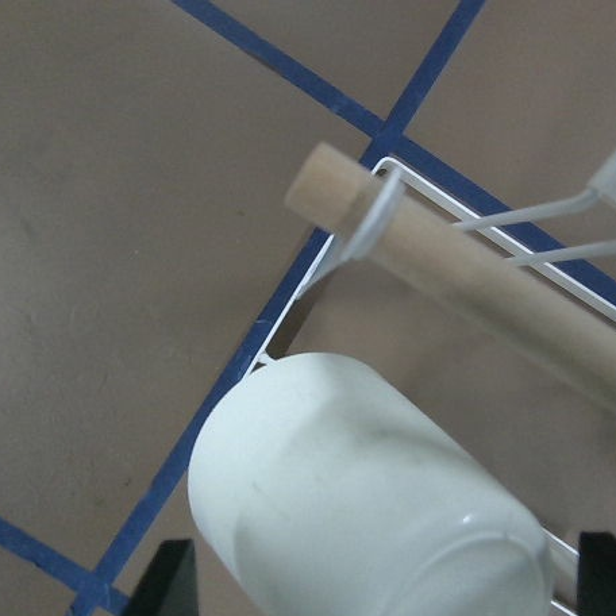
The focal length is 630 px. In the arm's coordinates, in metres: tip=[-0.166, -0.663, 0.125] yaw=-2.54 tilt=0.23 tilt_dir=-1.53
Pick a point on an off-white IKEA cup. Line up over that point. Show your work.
Off-white IKEA cup: at (360, 527)
Where the gripper would land: (382, 550)
Error right in the image: about -0.010 m
Error up in the image: about 0.013 m
Image right, in the arm's axes = (cos(yaw), sin(yaw)) = (cos(-2.54), sin(-2.54)) = (-0.824, -0.566)
Image up, in the arm's axes = (-sin(yaw), cos(yaw)) = (0.566, -0.824)
Move = error right * image right + error up * image up = -0.010 * (-0.824, -0.566) + 0.013 * (0.566, -0.824) = (0.016, -0.005) m
New position = tip + move = (-0.166, -0.663) + (0.016, -0.005) = (-0.150, -0.668) m
Distance to move = sqrt(0.016^2 + (-0.005)^2) = 0.017 m
Lined up to begin with (within 0.02 m)? 0.017 < 0.02, so yes
